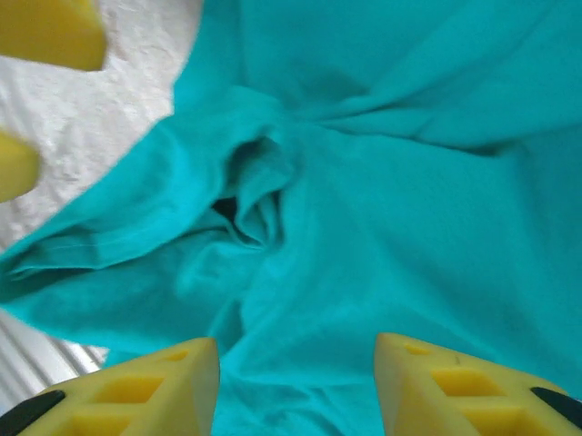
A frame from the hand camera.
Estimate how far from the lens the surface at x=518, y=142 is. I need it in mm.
146 mm, roughly.

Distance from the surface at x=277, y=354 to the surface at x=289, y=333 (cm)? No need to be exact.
~1 cm

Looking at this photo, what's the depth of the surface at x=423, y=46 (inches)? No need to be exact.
Its depth is about 6 in.

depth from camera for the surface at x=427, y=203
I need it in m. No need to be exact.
Depth: 0.14 m.

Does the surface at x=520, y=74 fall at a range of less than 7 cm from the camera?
Nope.

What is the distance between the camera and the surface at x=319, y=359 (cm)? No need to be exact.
14 cm or so.

